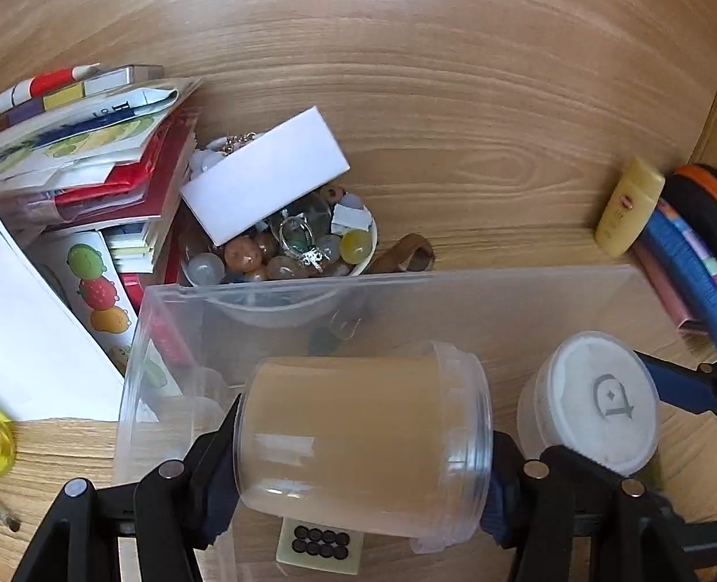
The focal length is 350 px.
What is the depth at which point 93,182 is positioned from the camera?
78 millimetres

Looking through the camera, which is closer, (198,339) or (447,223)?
(198,339)

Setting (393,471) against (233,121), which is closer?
(393,471)

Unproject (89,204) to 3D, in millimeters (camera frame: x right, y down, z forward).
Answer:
(-89, -30, 90)

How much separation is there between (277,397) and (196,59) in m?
0.184

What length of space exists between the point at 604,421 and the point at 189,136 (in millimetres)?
224

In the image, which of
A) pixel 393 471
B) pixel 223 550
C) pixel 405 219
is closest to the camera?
pixel 393 471

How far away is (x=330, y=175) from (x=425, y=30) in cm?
11.9

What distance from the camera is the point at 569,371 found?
11.7 cm

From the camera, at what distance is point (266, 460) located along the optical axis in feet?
0.271

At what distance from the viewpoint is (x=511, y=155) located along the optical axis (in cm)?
24.5

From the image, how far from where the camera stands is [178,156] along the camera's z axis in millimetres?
129

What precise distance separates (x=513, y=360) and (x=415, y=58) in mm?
195

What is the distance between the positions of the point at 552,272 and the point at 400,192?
0.433 feet

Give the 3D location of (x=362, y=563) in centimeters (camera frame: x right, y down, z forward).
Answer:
(0.2, 12.2, 12.4)

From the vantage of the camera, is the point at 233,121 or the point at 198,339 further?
the point at 233,121

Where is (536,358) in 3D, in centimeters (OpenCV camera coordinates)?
(11.4, 4.1, 20.2)

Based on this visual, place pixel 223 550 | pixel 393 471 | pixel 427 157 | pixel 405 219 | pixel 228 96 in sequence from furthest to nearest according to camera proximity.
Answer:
pixel 405 219 → pixel 427 157 → pixel 228 96 → pixel 223 550 → pixel 393 471

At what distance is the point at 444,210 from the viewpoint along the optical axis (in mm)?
270

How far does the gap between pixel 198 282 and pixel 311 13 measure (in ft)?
0.516

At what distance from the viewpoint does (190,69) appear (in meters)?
0.155

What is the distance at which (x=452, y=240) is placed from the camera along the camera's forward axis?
0.279m

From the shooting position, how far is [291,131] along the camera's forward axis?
0.136m
